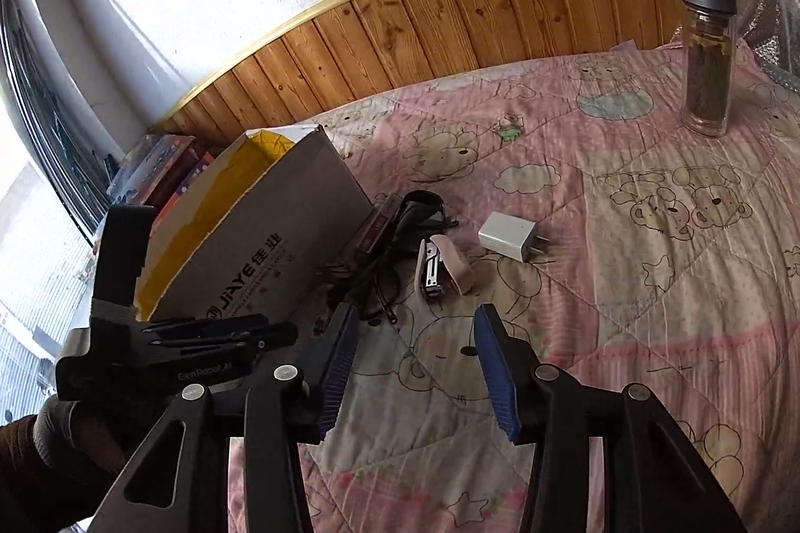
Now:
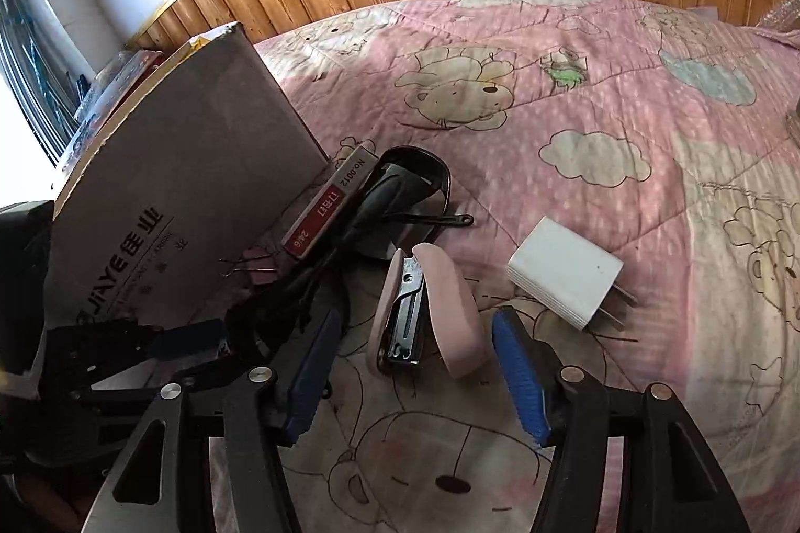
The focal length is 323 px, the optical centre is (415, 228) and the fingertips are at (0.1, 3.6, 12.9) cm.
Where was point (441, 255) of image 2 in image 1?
[445, 238]
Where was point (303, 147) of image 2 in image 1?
[360, 199]
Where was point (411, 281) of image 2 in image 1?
[431, 252]
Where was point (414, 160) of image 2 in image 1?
[423, 196]
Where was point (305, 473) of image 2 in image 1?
[382, 374]
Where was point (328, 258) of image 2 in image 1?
[385, 254]
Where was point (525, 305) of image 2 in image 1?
[492, 256]
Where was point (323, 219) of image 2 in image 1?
[378, 231]
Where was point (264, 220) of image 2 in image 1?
[336, 245]
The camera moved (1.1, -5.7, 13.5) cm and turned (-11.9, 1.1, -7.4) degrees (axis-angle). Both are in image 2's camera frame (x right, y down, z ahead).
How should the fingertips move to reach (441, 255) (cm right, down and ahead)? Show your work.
In image 1: (445, 238)
Lens distortion: small
Corrected for the turn = (445, 238) rotated by (11.9, -1.1, 7.4) degrees = (442, 174)
Shift in y = 174 - 255 = -81 px
Pixels from centre = 174 - 228 = -54 px
Depth = (focal length * move down - pixels from centre * move ahead) / shift = (323 * (-5.7) - (-54) * 13.5) / (-81) = (-1841.1 - (-729)) / (-81) = -1112.1 / (-81) = 13.7 cm
Right of the camera = (x - centre x) * depth / focal length = (441 - 415) * 13.7 / 323 = 1.1 cm
Down from the camera = (y - centre y) * depth / focal length = (255 - 228) * 13.7 / 323 = 1.1 cm
From the fingertips = (right, down, depth) - fingertips = (1.1, 1.1, 13.7) - (0.1, 3.6, 12.9) = (1.0, -2.5, 0.8) cm
Between the fingers? no
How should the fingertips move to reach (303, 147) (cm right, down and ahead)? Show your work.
In image 1: (360, 199)
Lens distortion: too large to triangulate
Depth: about 19.2 cm
Right of the camera: about -7.1 cm
Down from the camera: about -5.1 cm
From the fingertips = (right, down, depth) - fingertips = (-7.1, -5.1, 19.2) - (0.1, 3.6, 12.9) = (-7.2, -8.7, 6.3) cm
Between the fingers? no
